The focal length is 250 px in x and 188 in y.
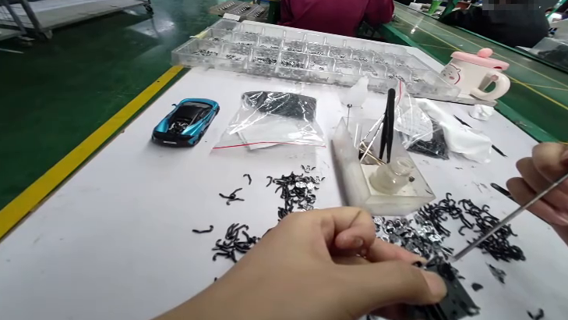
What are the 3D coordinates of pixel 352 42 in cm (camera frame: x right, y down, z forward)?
(17.9, -40.7, 56.9)

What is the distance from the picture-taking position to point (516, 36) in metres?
1.170

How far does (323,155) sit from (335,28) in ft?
3.276

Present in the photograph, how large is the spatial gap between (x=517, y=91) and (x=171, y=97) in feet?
2.782

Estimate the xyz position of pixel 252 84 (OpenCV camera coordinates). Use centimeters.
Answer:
(-5.3, -16.3, 38.6)

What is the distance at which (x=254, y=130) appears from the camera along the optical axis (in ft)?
0.966

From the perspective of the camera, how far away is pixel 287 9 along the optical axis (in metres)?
0.914

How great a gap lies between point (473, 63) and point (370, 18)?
0.869 metres

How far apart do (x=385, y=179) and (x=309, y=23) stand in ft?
3.436

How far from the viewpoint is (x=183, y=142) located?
0.262m

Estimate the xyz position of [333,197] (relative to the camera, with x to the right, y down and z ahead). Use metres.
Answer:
(0.048, 0.045, 0.251)

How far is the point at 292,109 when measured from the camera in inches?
12.84

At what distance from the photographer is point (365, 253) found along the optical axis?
16.3 centimetres

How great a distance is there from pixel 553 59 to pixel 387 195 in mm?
1440

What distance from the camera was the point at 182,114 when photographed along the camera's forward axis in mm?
280

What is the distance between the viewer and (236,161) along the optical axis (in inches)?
10.43

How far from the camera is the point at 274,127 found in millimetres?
302
